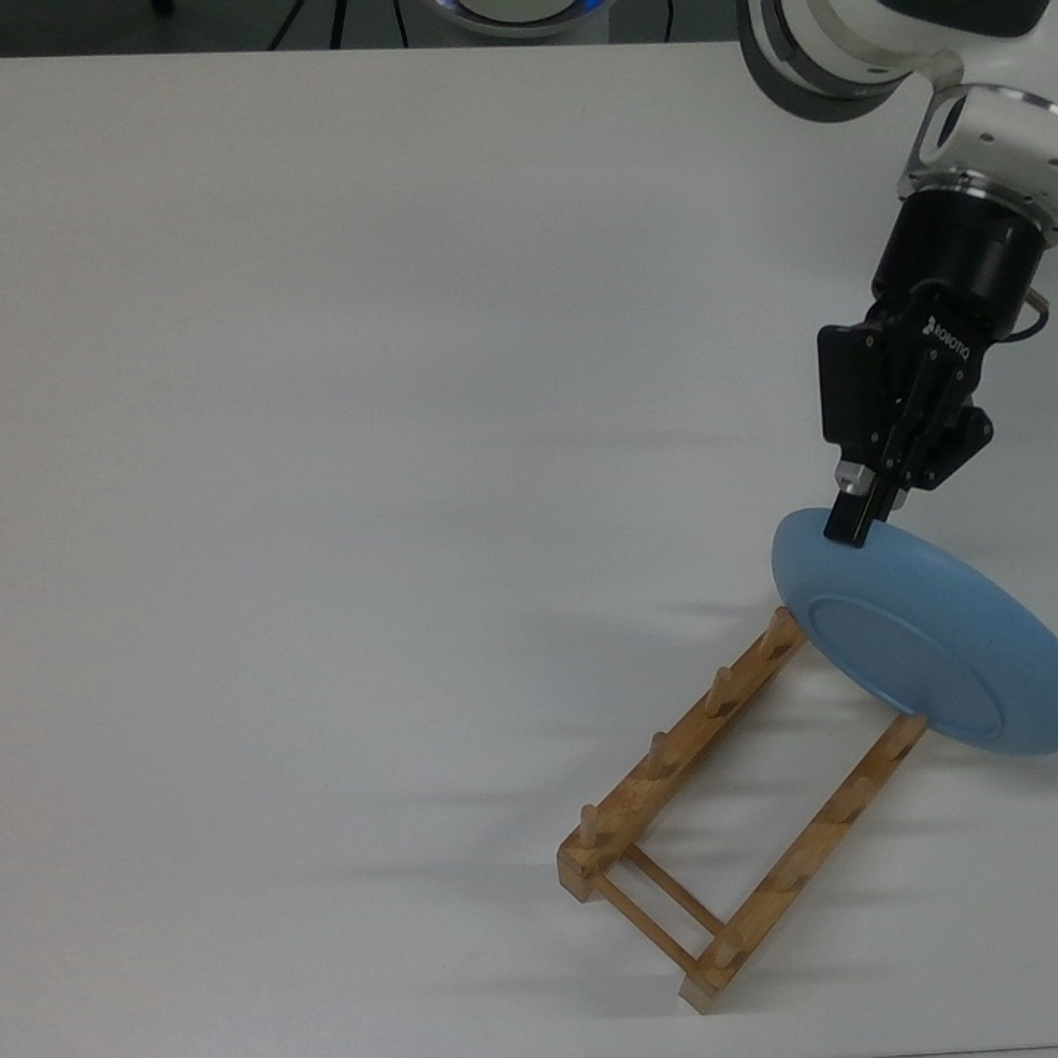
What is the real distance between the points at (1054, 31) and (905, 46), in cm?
7.1
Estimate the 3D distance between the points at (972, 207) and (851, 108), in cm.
13.7
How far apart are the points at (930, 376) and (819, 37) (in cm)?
18.9
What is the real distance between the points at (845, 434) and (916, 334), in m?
0.060
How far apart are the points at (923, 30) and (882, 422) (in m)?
0.190
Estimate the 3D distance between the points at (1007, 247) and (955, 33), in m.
0.107
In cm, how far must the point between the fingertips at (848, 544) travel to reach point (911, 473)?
4.8
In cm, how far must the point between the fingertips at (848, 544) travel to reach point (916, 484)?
5.1
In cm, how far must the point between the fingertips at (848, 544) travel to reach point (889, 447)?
5.3
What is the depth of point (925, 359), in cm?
64.0
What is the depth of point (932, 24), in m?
0.631
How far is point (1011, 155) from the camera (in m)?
0.605
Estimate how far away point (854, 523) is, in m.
0.646
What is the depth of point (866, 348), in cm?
62.0
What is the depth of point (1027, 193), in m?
0.634
